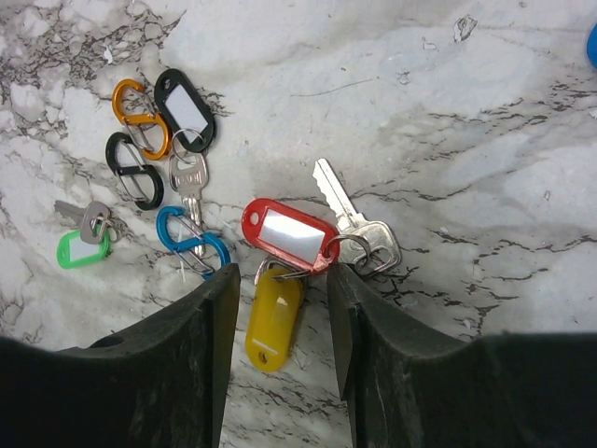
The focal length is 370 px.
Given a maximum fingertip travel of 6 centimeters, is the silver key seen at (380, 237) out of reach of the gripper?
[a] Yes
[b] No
b
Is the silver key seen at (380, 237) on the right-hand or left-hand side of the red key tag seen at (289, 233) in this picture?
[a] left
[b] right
b
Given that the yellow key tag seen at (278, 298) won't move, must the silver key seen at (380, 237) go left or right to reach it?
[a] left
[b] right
a
